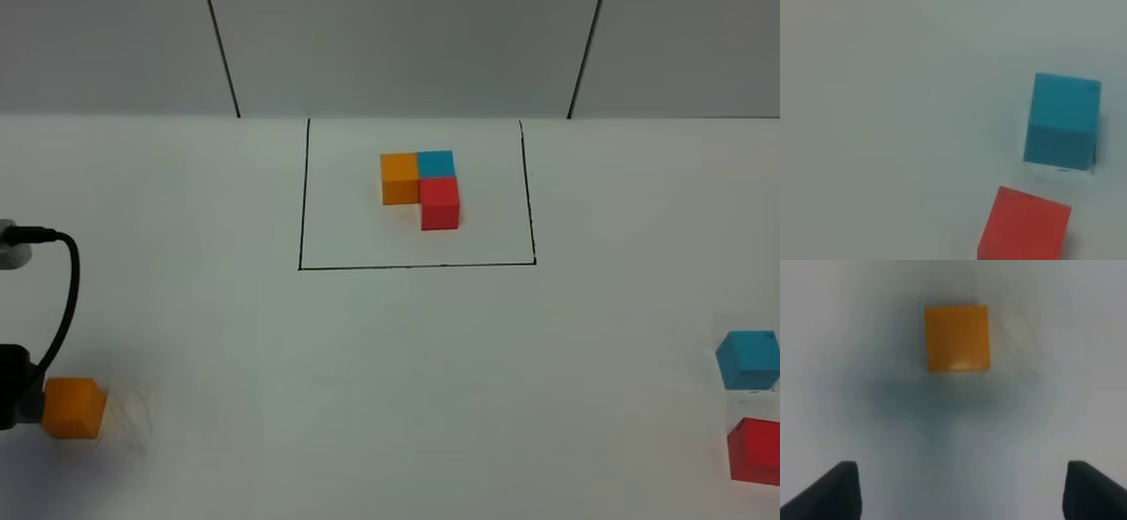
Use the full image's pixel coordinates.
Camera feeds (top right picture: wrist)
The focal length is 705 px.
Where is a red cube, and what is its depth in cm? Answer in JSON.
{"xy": [1023, 243], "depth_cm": 36.3}
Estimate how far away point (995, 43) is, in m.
0.500
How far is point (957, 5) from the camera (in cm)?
52.0
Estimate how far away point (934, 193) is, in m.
0.418
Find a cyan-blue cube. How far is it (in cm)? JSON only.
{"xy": [1061, 119], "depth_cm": 41.0}
